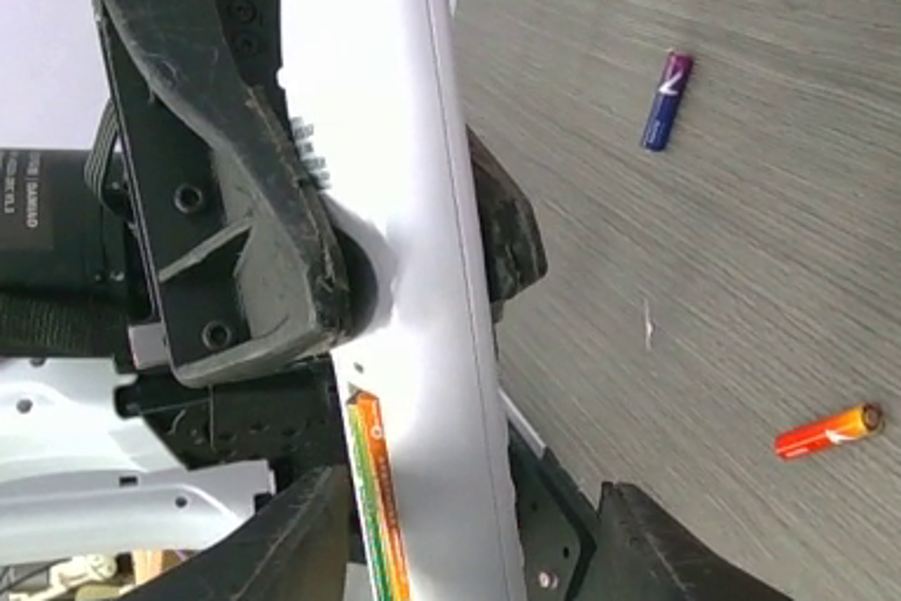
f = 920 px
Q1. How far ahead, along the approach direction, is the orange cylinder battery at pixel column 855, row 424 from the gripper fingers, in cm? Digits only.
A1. 10.2

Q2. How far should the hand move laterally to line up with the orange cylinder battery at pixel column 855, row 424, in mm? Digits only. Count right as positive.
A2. 125

